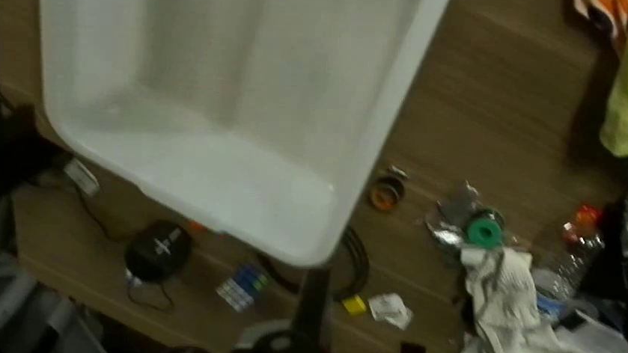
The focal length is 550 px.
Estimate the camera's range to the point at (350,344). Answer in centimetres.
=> 102.5 centimetres
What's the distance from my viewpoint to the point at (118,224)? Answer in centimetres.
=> 110.6 centimetres
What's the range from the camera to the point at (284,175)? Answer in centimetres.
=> 52.5 centimetres
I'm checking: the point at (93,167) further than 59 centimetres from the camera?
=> yes
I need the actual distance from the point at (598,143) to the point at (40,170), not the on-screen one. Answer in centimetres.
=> 88.2 centimetres
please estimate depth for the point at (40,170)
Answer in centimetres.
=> 99.4 centimetres
